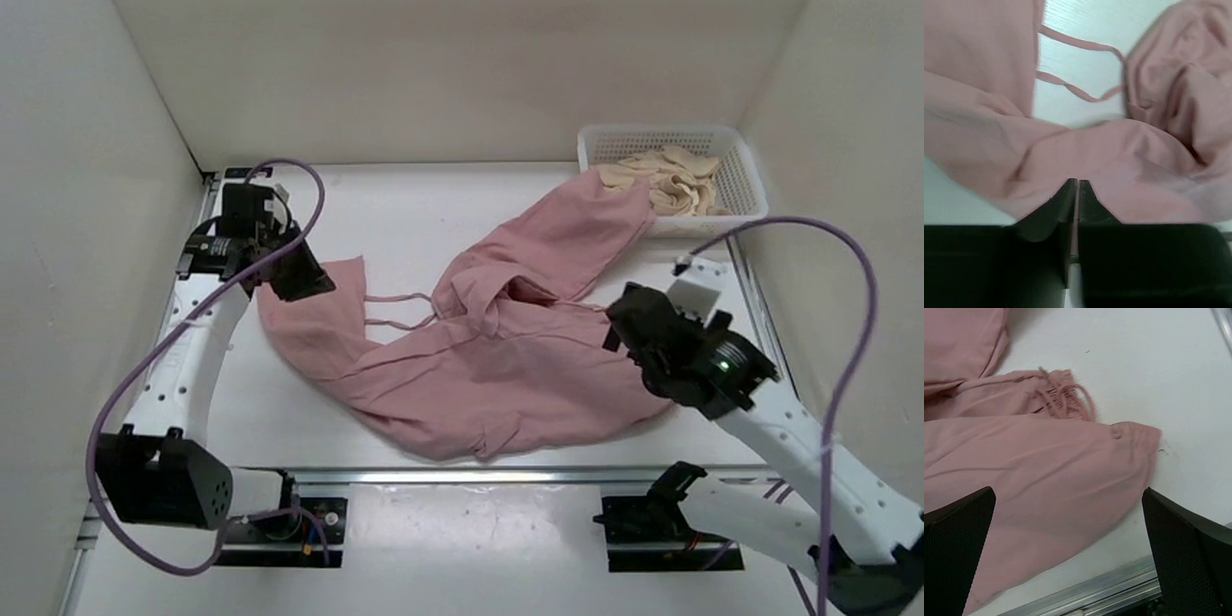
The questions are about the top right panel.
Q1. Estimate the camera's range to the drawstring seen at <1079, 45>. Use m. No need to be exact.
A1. It's about 0.32 m away.

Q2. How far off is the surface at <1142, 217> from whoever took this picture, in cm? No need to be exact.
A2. Roughly 43 cm.

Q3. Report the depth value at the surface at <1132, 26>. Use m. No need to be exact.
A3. The camera is 0.35 m from the surface at <1132, 26>.

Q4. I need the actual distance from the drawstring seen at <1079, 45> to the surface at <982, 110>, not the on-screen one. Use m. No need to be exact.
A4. The distance is about 0.15 m.

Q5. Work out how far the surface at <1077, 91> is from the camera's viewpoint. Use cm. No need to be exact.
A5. I'd estimate 34 cm.

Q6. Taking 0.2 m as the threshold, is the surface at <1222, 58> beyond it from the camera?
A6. yes

